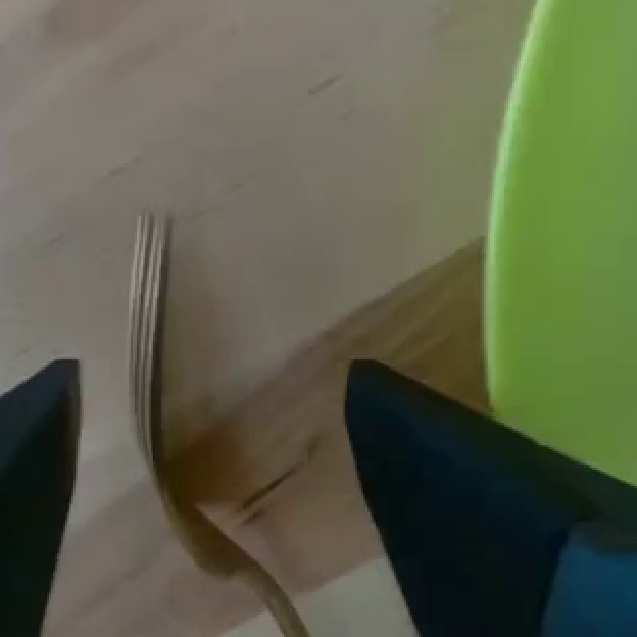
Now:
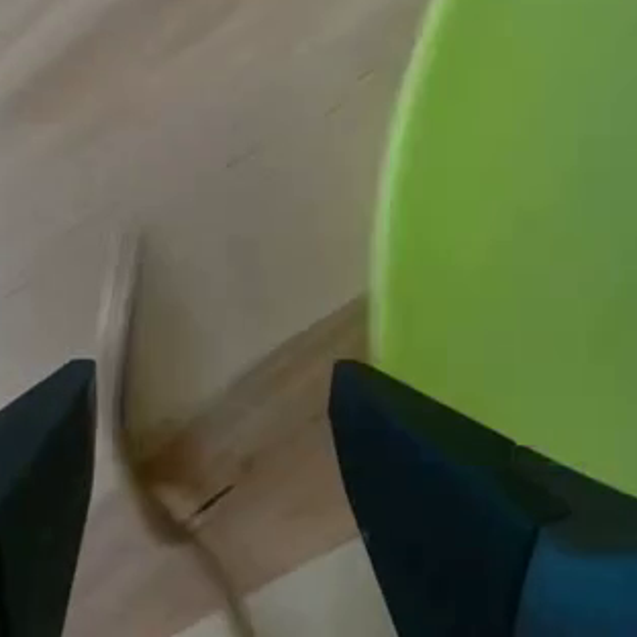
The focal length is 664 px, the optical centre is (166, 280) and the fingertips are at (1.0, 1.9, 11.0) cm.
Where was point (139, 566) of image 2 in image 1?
[172, 563]
